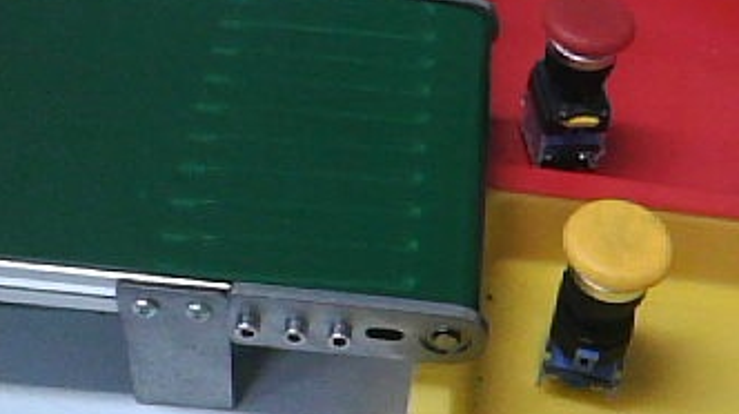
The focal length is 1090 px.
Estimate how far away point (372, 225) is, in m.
0.36
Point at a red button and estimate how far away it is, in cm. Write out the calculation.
Position in the image: (584, 18)
Opposite edges: (544, 22), (633, 22)
Apparent size = 633 - 544 = 89 px
Real size ≈ 3.6 cm
Distance from the camera = focal length * real size / apparent size = 1090 * 3.6 / 89 = 44.1 cm
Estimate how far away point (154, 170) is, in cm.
35.9
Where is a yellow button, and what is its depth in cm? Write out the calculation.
Position in the image: (613, 239)
Opposite edges: (564, 248), (671, 248)
Apparent size = 671 - 564 = 107 px
Real size ≈ 3.6 cm
Distance from the camera = focal length * real size / apparent size = 1090 * 3.6 / 107 = 36.7 cm
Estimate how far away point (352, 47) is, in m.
0.41
